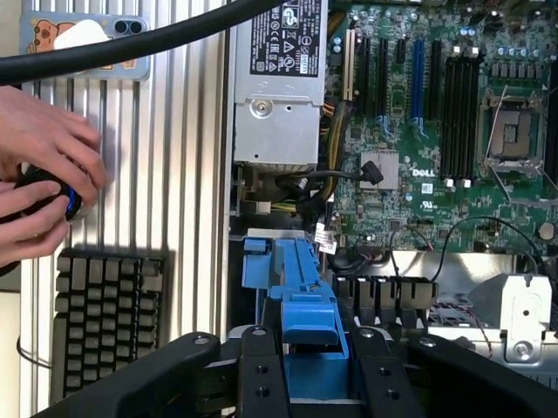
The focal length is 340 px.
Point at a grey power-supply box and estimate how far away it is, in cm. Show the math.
Pixel: (280, 65)
Endpoints: (235, 84), (325, 87)
Size in pixels = √((325 − 235)² + (87 − 84)²) = 90 px
Actual size ≈ 6.6 cm
Distance = focal length × actual size ÷ size in pixels = 340 × 6.6 ÷ 90 = 24.9 cm
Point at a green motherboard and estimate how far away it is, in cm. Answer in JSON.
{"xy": [454, 83], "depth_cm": 39.7}
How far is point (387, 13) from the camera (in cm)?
39.5
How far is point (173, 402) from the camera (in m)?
0.090
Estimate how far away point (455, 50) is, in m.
0.378
